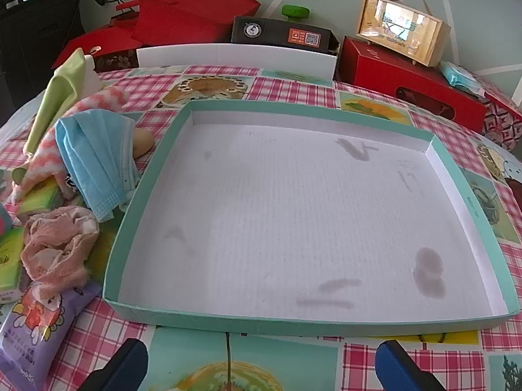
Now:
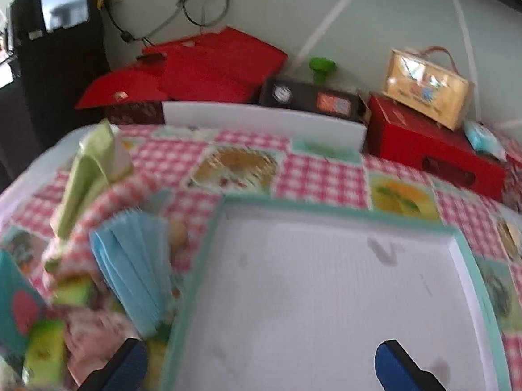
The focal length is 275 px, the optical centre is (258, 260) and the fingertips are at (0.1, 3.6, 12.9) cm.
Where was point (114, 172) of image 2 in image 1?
[85, 90]
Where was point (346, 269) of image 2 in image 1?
[316, 160]
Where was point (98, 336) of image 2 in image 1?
[53, 223]
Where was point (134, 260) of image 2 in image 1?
[96, 148]
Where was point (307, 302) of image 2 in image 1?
[275, 187]
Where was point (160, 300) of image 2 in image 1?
[120, 187]
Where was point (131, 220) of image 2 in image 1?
[95, 113]
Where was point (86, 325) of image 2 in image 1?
[44, 218]
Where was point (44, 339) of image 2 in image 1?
[5, 247]
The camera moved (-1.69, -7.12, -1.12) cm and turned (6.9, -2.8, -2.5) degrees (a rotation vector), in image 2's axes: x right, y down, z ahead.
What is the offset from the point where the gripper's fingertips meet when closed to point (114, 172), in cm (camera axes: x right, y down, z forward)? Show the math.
Same point in image 1: (85, 90)
Lens distortion: too large to triangulate
Depth by eye ≈ 27.0 cm
Right of the camera ≈ -16.4 cm
Down from the camera ≈ -10.0 cm
From the fingertips = (right, down, depth) − fingertips = (-16.4, -10.0, 27.0) − (0.1, 3.6, 12.9) = (-16.5, -13.6, 14.1) cm
Between the fingers? no
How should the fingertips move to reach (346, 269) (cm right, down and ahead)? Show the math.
Same point in image 1: (316, 160)
Lens distortion: too large to triangulate
Depth by eye ≈ 26.2 cm
Right of the camera ≈ 8.6 cm
Down from the camera ≈ 0.9 cm
From the fingertips = (right, down, depth) − fingertips = (8.6, 0.9, 26.2) − (0.1, 3.6, 12.9) = (8.5, -2.7, 13.3) cm
Between the fingers? no
